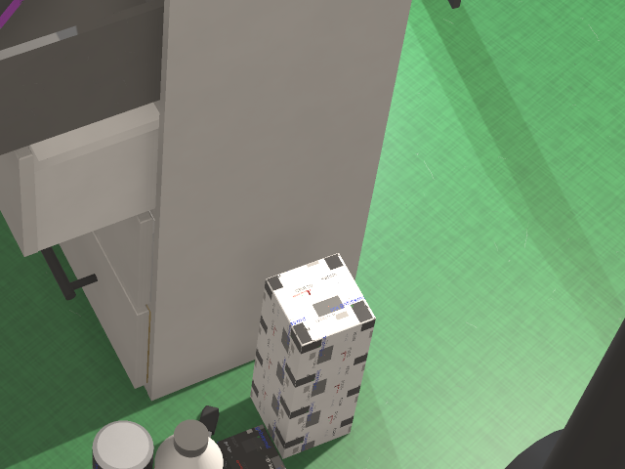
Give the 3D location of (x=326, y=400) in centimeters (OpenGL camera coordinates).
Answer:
(1.3, -15.1, -179.0)

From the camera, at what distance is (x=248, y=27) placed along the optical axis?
4.801 feet

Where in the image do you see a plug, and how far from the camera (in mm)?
(210,418), 1860 mm

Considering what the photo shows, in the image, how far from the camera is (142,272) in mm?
1701

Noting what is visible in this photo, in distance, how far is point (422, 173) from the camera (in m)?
2.055

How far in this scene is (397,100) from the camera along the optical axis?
2.106 meters

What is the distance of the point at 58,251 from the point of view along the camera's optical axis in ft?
6.430

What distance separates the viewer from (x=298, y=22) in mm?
1490

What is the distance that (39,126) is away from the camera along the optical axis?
1.463m

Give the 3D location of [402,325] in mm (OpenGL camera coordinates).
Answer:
(90, -91, -1948)

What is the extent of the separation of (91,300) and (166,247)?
268 millimetres

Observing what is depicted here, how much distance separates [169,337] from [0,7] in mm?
404

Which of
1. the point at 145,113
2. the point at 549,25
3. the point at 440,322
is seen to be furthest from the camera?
the point at 549,25

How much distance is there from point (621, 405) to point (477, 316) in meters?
0.427

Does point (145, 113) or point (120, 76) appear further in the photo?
point (145, 113)

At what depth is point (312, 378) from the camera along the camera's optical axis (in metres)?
1.741

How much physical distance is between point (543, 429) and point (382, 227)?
27.4cm
